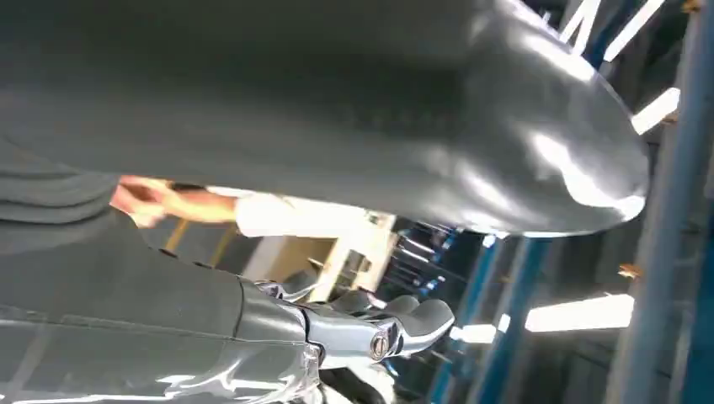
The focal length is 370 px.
[request] The surface at (x=644, y=374) or the surface at (x=515, y=310), which one's closer?
[reply] surface at (x=644, y=374)
[request] I want to know how far the surface at (x=515, y=310) is from the surface at (x=644, y=374). Answer in feet. Digits only.
[reply] 6.5
